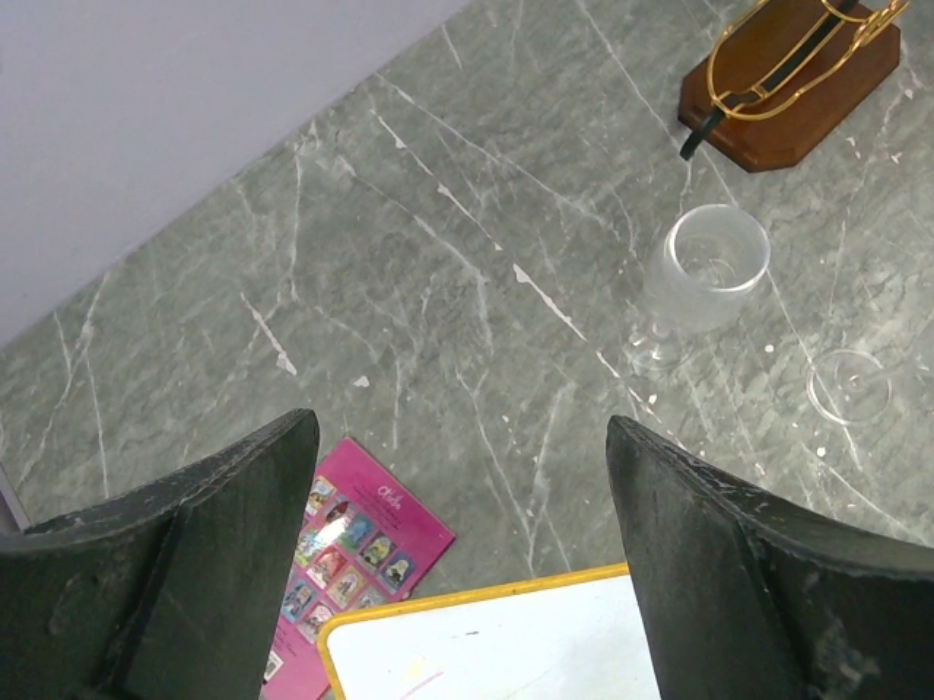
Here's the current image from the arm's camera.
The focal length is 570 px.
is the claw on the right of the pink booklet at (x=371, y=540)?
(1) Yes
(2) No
(1)
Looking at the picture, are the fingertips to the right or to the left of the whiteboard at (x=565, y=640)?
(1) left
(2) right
(1)
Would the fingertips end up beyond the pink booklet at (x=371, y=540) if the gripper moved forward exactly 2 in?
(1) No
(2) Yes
(1)
